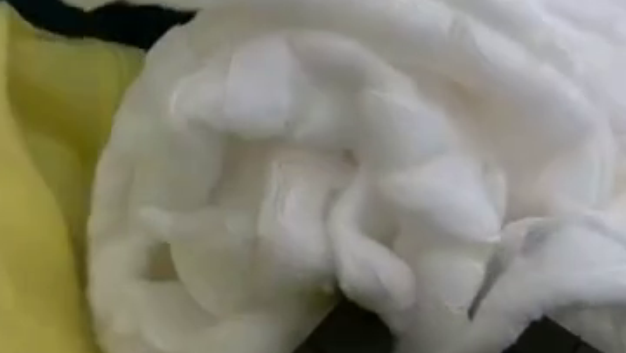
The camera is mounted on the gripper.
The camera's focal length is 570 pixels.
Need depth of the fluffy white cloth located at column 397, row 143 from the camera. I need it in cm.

Estimated at 8.6 centimeters.

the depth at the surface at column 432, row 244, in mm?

The camera is 81 millimeters from the surface at column 432, row 244.

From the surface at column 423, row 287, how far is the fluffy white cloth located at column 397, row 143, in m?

Around 0.022 meters.

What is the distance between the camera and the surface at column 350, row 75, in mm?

About 91 millimeters.

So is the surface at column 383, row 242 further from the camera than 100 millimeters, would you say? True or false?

false

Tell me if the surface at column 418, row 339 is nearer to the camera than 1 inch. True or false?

false

